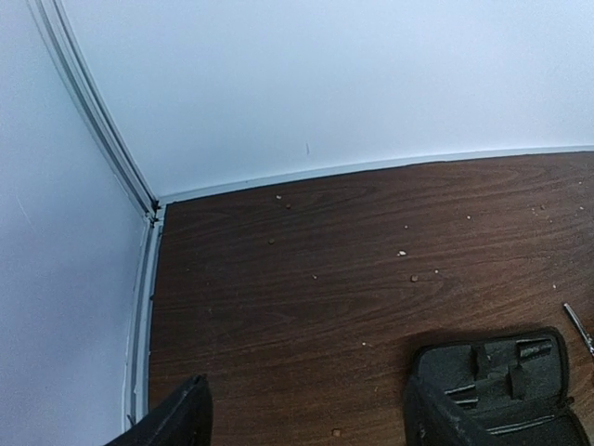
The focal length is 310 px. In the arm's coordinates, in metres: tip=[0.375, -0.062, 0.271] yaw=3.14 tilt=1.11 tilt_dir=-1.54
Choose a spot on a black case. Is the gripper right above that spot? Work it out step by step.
Black case: pixel (506, 385)
Going straight down, the gripper lands at: (323, 432)
Error right in the picture ≈ 0.217 m
Error up in the picture ≈ 0.026 m
Picture right, in the arm's axes = (cos(yaw), sin(yaw)) = (cos(3.14), sin(3.14)) = (-1.000, 0.002)
Picture up, in the arm's axes = (-sin(yaw), cos(yaw)) = (-0.002, -1.000)
Move = error right · picture right + error up · picture up = 0.217 · (-1.000, 0.002) + 0.026 · (-0.002, -1.000) = (-0.217, -0.026) m
Target = tip + move = (0.375, -0.062) + (-0.217, -0.026) = (0.158, -0.088) m
Length of the move = √((-0.217)² + (-0.026)²) = 0.219 m
Lined up (within 0.02 m)? 0.219 ≥ 0.02, so no
